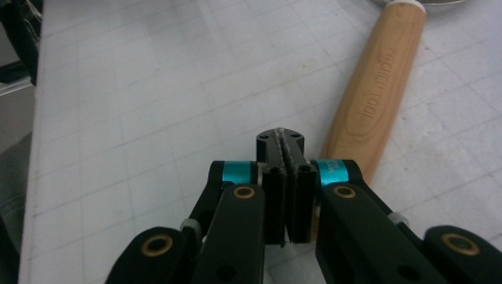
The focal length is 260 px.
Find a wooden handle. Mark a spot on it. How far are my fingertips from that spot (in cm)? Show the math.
Where the fingertips would meet: at (271, 156), depth ≈ 11.2 cm
Wooden handle: at (366, 113), depth ≈ 10.2 cm
Ahead = object depth - fingertip depth = 10.2 - 11.2 = -1.0 cm
Right of the fingertips ≈ 3.7 cm
Down from the fingertips ≈ -1.8 cm
Distance = √(ahead² + right² + down²) = √((-1.0)² + 3.7² + (-1.8)²) = 4.2 cm
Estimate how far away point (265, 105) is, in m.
0.131
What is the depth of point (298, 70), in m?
0.139
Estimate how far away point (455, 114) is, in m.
0.115
